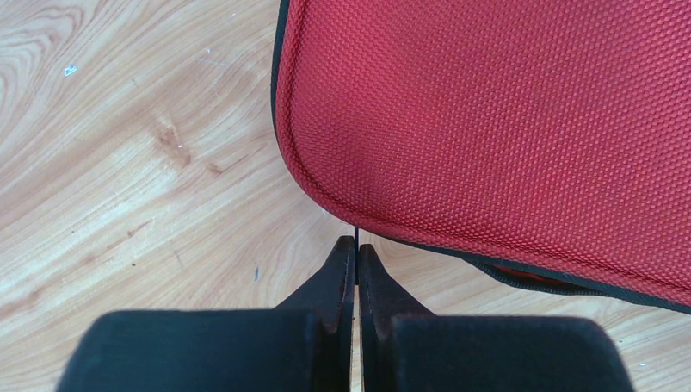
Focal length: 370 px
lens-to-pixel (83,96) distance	9.3 inches
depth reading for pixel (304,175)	4.7 inches
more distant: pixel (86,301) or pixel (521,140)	pixel (86,301)
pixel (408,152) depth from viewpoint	4.4 inches
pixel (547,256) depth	4.1 inches
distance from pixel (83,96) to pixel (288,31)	7.6 inches
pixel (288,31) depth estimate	4.5 inches
